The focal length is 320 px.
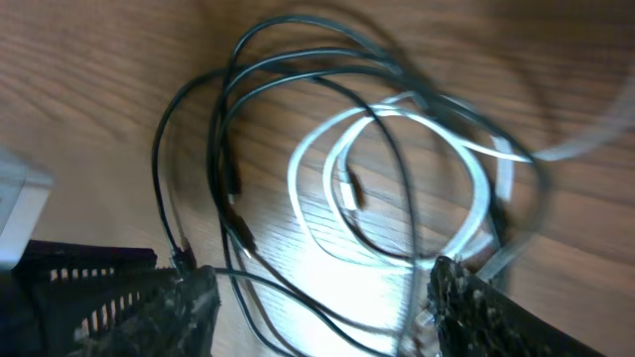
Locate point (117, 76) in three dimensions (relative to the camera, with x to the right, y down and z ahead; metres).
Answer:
(-0.166, -0.084, 0.269)

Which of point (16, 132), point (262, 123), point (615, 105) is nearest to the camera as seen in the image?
point (615, 105)

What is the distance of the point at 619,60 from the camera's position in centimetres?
15.5

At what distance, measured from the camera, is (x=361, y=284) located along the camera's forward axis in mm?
221

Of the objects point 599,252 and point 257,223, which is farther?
point 257,223

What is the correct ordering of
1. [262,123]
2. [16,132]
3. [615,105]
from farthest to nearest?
[16,132]
[262,123]
[615,105]

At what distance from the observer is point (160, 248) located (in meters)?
0.284

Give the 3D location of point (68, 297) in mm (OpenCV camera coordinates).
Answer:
(-116, 57, 150)

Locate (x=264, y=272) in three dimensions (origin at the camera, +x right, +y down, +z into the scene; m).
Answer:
(-0.039, 0.073, 0.248)

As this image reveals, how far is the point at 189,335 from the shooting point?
0.081 metres

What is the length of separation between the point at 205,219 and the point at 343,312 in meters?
0.129

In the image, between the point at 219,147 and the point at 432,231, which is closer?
the point at 432,231

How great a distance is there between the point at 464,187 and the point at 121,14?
288 mm

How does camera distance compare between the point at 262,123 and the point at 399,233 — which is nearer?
the point at 399,233

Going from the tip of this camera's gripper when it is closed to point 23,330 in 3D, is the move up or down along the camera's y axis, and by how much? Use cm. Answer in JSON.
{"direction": "down", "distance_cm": 2.9}

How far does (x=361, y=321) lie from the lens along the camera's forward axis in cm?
22.6

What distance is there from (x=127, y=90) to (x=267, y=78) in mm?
133

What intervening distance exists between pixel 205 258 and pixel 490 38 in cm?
25.2

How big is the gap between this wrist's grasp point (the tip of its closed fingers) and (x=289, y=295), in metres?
0.160

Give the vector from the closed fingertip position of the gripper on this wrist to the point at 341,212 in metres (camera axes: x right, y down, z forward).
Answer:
(0.019, -0.011, 0.123)

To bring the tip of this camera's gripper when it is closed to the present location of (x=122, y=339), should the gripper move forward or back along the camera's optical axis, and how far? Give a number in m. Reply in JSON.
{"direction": "back", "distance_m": 0.038}

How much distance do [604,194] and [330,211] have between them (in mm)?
150

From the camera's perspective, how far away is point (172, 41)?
0.799 ft

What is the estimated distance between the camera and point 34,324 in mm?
136

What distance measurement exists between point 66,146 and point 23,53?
0.321ft

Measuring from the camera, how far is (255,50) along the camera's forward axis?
221 millimetres

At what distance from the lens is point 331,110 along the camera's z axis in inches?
8.21
